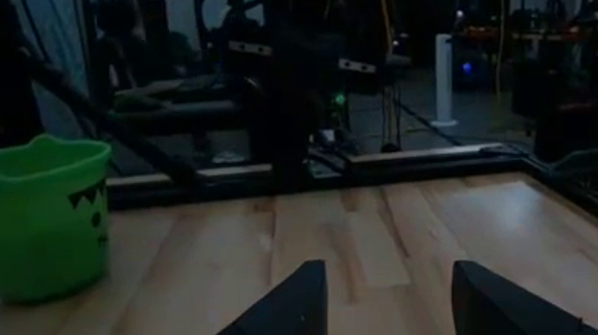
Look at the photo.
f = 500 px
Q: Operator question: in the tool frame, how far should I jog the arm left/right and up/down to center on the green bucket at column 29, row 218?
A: left 29 cm; down 12 cm
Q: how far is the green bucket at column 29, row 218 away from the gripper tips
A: approximately 44 cm
